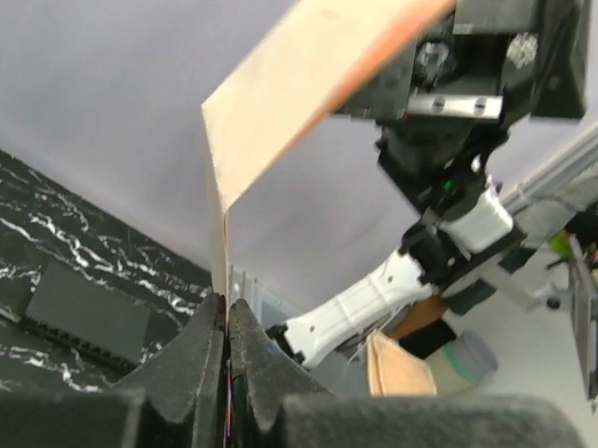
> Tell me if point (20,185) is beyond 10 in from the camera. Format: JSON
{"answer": true}
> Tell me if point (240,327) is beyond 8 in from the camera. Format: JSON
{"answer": false}
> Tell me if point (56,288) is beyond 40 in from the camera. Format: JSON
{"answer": false}
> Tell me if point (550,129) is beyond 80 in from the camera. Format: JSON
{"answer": false}
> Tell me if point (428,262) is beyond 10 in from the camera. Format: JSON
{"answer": true}
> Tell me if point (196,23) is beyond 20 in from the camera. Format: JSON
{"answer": true}
